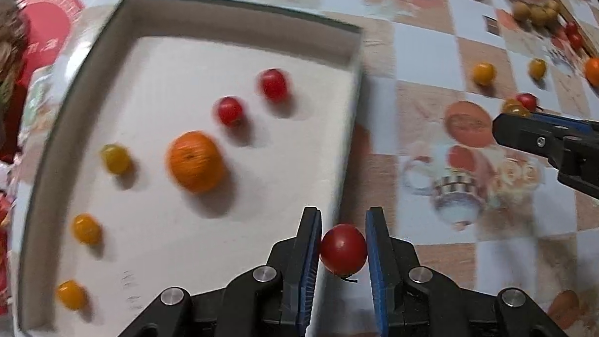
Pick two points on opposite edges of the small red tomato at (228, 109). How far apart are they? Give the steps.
Physical span ≈ 2.0 cm
Endpoints: (222, 97), (236, 125)
Span in the image = √((236 − 222)² + (125 − 97)²) = 31 px
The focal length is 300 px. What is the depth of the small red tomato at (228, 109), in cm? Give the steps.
Distance = focal length × physical span ÷ span in the image = 300 × 2.0 ÷ 31 = 19.4 cm
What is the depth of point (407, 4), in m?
0.275
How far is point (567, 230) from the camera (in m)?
0.223
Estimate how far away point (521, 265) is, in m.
0.205
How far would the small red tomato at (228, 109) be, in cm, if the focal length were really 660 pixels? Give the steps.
Distance = focal length × physical span ÷ span in the image = 660 × 2.0 ÷ 31 = 42.6 cm
